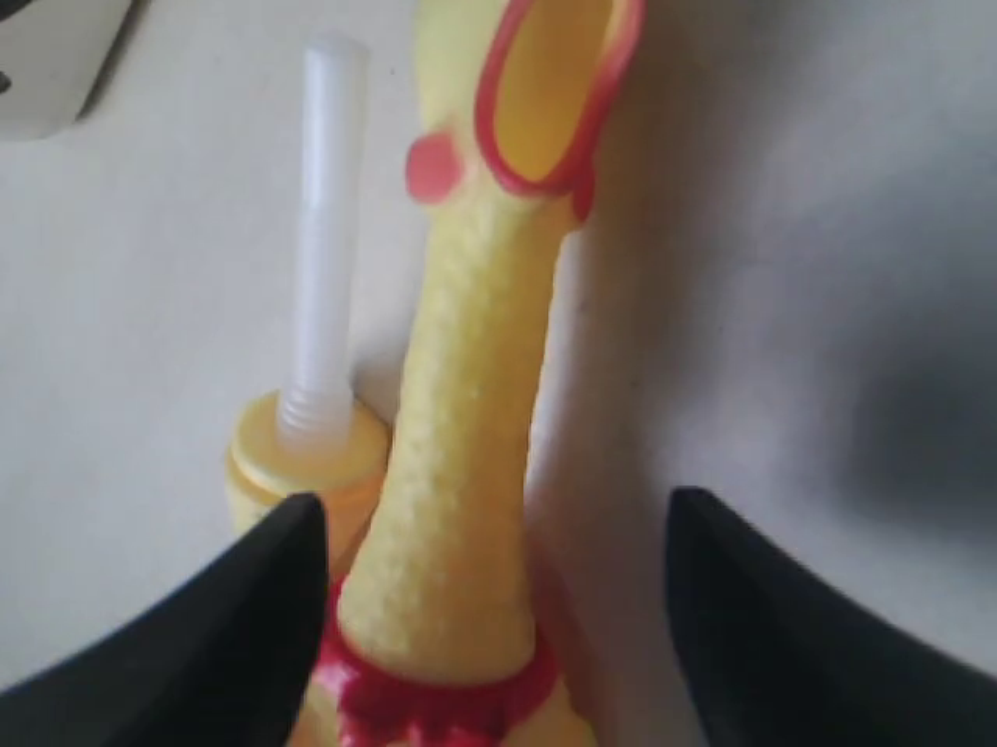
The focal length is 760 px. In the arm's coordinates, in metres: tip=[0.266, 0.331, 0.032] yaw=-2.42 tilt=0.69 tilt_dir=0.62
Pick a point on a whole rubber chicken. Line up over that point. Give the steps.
Whole rubber chicken: pixel (438, 660)
Going straight down, the gripper lands at: (634, 452)
Offset right in the picture ≈ -0.010 m
Offset up in the picture ≈ -0.026 m
Picture right, in the arm's axes = (cos(yaw), sin(yaw)) = (cos(-2.42), sin(-2.42)) = (-0.751, -0.661)
Picture up, in the arm's axes = (-sin(yaw), cos(yaw)) = (0.661, -0.751)
Move = offset right × picture right + offset up × picture up = -0.010 × (-0.751, -0.661) + (-0.026) × (0.661, -0.751) = (-0.010, 0.026) m
Target = tip + move = (0.266, 0.331) + (-0.010, 0.026) = (0.256, 0.357) m
Distance to move = √((-0.010)² + 0.026²) = 0.028 m
Already lined up (within 0.02 m)? 0.028 ≥ 0.02, so no
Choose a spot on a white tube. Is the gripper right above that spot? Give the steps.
White tube: pixel (317, 397)
Going straight down, the gripper lands at: (634, 452)
Offset right in the picture ≈ -0.071 m
Offset up in the picture ≈ 0.000 m
Picture right, in the arm's axes = (cos(yaw), sin(yaw)) = (cos(-2.42), sin(-2.42)) = (-0.751, -0.661)
Picture up, in the arm's axes = (-sin(yaw), cos(yaw)) = (0.661, -0.751)
Move = offset right × picture right + offset up × picture up = -0.071 × (-0.751, -0.661) + 0.000 × (0.661, -0.751) = (0.053, 0.047) m
Target = tip + move = (0.266, 0.331) + (0.053, 0.047) = (0.319, 0.378) m
Distance to move = √(0.053² + 0.047²) = 0.071 m
Lined up (within 0.02 m)? 0.071 ≥ 0.02, so no
